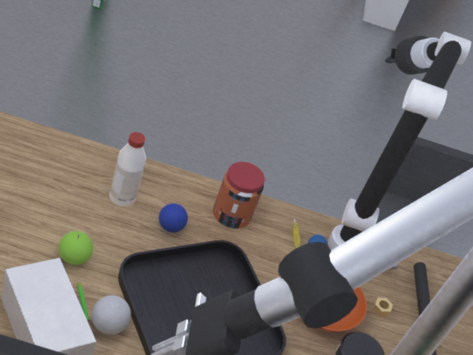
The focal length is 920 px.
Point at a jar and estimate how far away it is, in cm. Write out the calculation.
Position in the image: (239, 194)
Edges: (226, 225), (251, 163)
Size in the image = √((251 − 226)² + (225 − 163)²) = 67 px
Physical size ≈ 13.3 cm
Distance from the camera = focal length × physical size / size in the image = 920 × 13.3 / 67 = 182.6 cm
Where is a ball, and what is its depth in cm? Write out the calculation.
Position in the image: (173, 217)
Edges: (173, 203), (173, 232)
Size in the image = 232 − 203 = 29 px
Physical size ≈ 5.5 cm
Distance from the camera = focal length × physical size / size in the image = 920 × 5.5 / 29 = 174.5 cm
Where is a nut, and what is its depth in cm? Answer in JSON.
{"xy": [383, 304], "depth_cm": 179.5}
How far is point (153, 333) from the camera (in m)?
1.614
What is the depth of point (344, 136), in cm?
347.2
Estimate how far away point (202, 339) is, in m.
1.081
